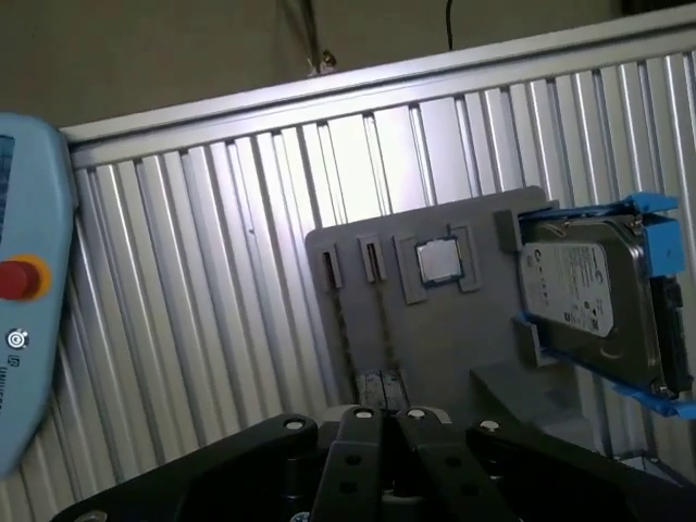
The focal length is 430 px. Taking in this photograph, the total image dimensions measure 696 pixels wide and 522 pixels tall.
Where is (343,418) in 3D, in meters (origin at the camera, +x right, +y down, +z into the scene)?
(-0.001, 0.040, 0.112)

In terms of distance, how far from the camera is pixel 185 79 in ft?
3.619

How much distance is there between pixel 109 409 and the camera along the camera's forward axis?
374mm

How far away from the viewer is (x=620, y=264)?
232mm

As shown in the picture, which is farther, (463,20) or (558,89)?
(463,20)

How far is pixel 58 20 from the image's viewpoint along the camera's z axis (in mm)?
1093

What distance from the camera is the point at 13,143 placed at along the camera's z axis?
326mm

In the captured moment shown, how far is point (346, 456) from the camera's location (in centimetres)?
9.0

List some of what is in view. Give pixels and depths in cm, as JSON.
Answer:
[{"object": "holder", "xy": [435, 325], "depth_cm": 36.5}]

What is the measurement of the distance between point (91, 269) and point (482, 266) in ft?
1.092

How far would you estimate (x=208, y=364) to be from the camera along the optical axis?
1.226ft

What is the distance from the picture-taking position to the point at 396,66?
35.6 cm

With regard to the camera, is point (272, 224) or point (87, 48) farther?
point (87, 48)

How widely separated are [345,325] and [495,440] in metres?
0.264

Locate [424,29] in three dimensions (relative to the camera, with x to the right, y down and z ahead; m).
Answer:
(0.188, -0.587, 1.060)

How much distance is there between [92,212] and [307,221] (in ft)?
0.595

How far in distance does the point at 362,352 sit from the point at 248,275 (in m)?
0.118

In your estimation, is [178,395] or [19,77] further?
[19,77]
